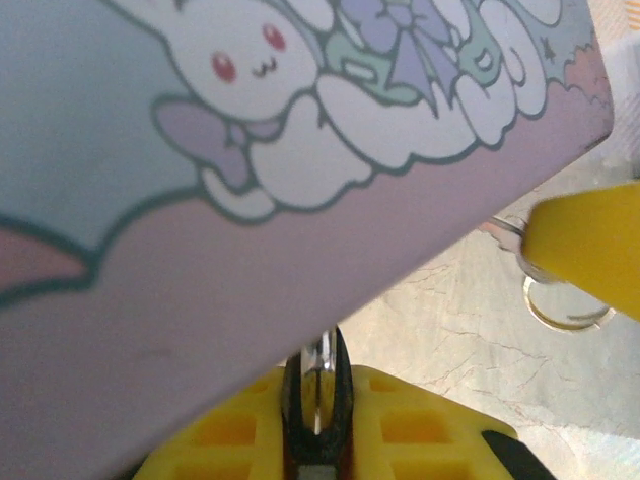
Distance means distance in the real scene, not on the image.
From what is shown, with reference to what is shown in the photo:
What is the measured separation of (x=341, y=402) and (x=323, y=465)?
11mm

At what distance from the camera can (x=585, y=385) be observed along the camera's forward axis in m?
0.249

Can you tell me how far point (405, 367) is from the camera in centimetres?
14.7

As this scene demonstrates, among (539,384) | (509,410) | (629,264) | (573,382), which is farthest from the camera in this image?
(573,382)

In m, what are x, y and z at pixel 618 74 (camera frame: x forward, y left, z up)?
(0.444, -0.333, 0.185)

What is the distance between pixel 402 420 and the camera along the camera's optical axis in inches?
2.75

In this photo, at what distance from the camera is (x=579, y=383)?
24.4 cm

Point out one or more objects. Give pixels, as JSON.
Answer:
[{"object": "metal key ring", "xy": [564, 312]}]

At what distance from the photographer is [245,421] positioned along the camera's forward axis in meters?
0.070

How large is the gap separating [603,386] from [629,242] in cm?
25.2

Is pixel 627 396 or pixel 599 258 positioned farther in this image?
pixel 627 396

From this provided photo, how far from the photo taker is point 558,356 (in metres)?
0.231

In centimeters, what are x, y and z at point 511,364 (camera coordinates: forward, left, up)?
(19.6, -9.4, -6.1)

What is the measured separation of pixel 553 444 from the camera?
0.690ft

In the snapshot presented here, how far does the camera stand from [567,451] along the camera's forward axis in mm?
219

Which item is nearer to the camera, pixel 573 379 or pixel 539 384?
pixel 539 384

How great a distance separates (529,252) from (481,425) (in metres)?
0.048
